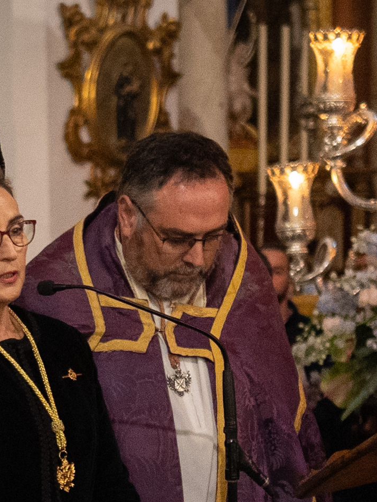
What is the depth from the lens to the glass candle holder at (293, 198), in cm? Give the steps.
Opposite edges: (293, 161), (288, 243)
True span across the line of sight ≈ 38.8 cm
Span in the image = √((293 − 288)² + (243 − 161)²) = 82 px
Focal length ≈ 1260 px
Depth = focal length × true span / span in the image = 1260 × 38.8 / 82 = 596.2 cm
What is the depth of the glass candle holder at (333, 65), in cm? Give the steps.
Opposite edges: (336, 27), (336, 112)
True span across the line of sight ≈ 32.9 cm
Span in the image = 112 − 27 = 85 px
Depth = focal length × true span / span in the image = 1260 × 32.9 / 85 = 487.7 cm
